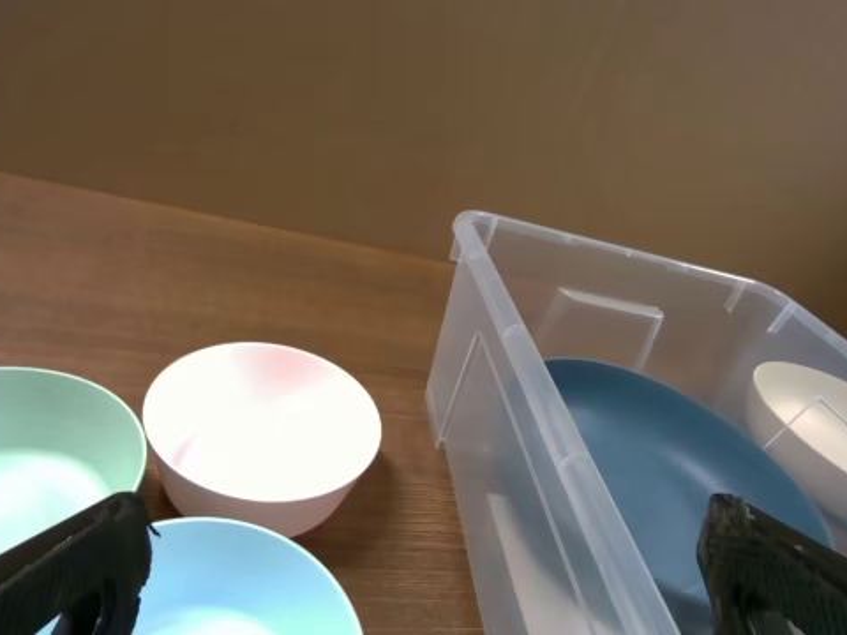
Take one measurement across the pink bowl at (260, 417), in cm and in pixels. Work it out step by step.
Real span ≈ 11.3 cm
Edges: (144, 411), (372, 458)
Span in pixels = √((372 - 144)² + (458 - 411)²) = 233 px
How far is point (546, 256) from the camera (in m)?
0.406
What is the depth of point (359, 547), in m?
0.299
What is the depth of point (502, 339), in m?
0.257
